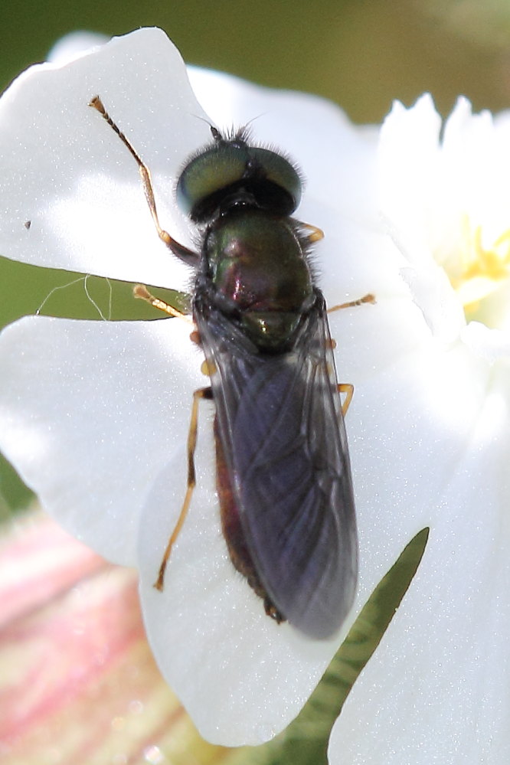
(1) Compute the depth of the soldier fly seen at (x=266, y=380) in camera coordinates. In cm, please.
Solution: 3.2 centimeters.
(2) i need the depth for the spot at (x=315, y=205)
In cm, please.
Solution: 3.8 centimeters.
(3) What depth does the camera see the spot at (x=416, y=200) at, in cm?
Solution: 3.7 centimeters.
(4) Estimate the camera's range to the spot at (x=321, y=201). In cm, please.
Solution: 3.9 centimeters.
(5) Less than 2 centimeters between the lens and the spot at (x=53, y=380)? True or false?
Solution: False.
